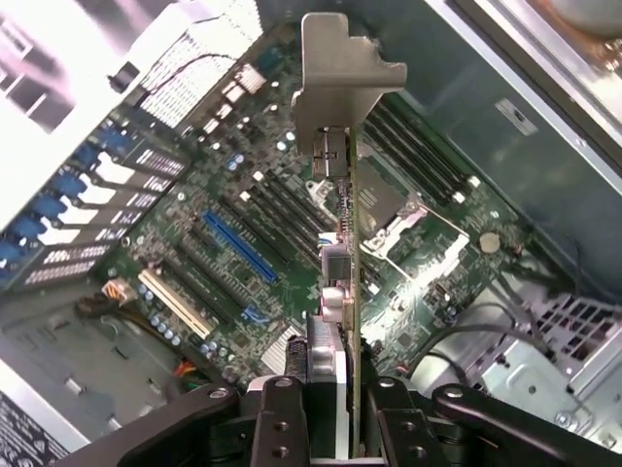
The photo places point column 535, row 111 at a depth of 219 mm.
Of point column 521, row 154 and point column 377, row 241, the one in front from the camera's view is point column 521, row 154.
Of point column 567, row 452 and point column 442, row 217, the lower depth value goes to point column 567, row 452.
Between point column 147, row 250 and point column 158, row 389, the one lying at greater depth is point column 147, row 250.
